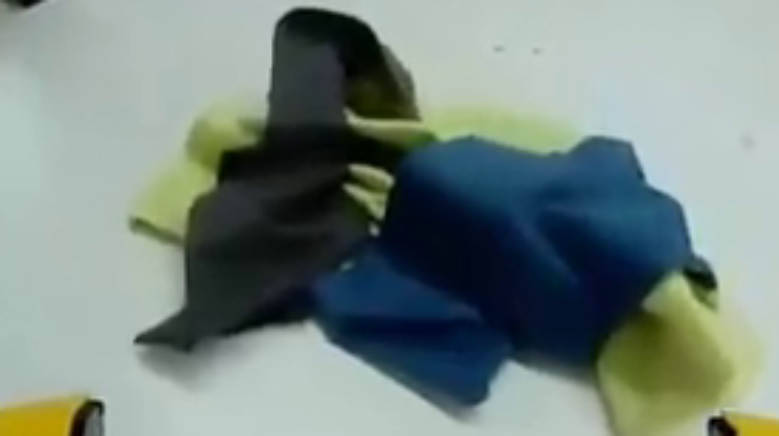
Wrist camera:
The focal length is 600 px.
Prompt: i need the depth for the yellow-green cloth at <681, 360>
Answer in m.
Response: About 0.208 m.

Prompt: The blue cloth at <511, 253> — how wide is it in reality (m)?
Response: About 0.126 m.

